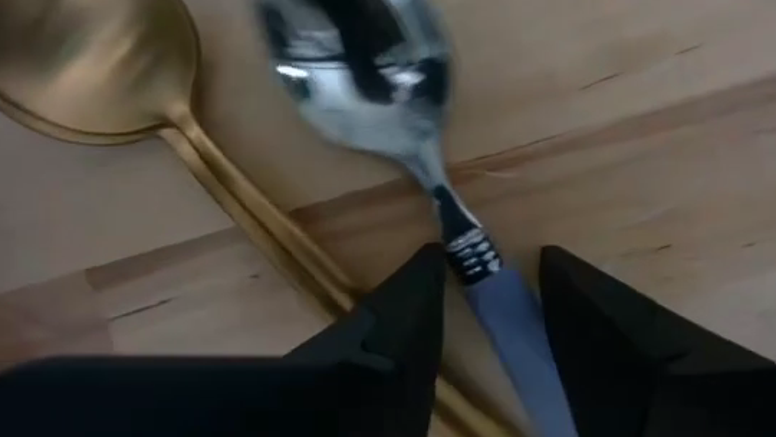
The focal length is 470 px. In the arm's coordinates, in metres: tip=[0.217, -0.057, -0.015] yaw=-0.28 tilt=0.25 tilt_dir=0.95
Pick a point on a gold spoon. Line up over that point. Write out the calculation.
Gold spoon: pixel (122, 84)
Spot straight below the gripper: (498, 269)
Gap right in the image: about -0.077 m
Gap up in the image: about 0.042 m
Image right, in the arm's axes = (cos(yaw), sin(yaw)) = (cos(-0.28), sin(-0.28)) = (0.961, -0.276)
Image up, in the arm's axes = (-sin(yaw), cos(yaw)) = (0.276, 0.961)
Move = gap right * image right + gap up * image up = -0.077 * (0.961, -0.276) + 0.042 * (0.276, 0.961) = (-0.062, 0.062) m
New position = tip + move = (0.217, -0.057) + (-0.062, 0.062) = (0.155, 0.005) m
Distance to move = sqrt((-0.062)^2 + 0.062^2) = 0.088 m
Lined up before the move (within 0.02 m)? 0.088 >= 0.02, so no
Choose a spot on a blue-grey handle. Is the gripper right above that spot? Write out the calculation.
Blue-grey handle: pixel (522, 334)
Spot straight below the gripper: (498, 269)
Gap right in the image: about 0.005 m
Gap up in the image: about -0.013 m
Image right, in the arm's axes = (cos(yaw), sin(yaw)) = (cos(-0.28), sin(-0.28)) = (0.961, -0.276)
Image up, in the arm's axes = (-sin(yaw), cos(yaw)) = (0.276, 0.961)
Move = gap right * image right + gap up * image up = 0.005 * (0.961, -0.276) + (-0.013) * (0.276, 0.961) = (0.001, -0.014) m
New position = tip + move = (0.217, -0.057) + (0.001, -0.014) = (0.218, -0.071) m
Distance to move = sqrt(0.001^2 + (-0.014)^2) = 0.014 m
Lined up (within 0.02 m)? 0.014 < 0.02, so yes
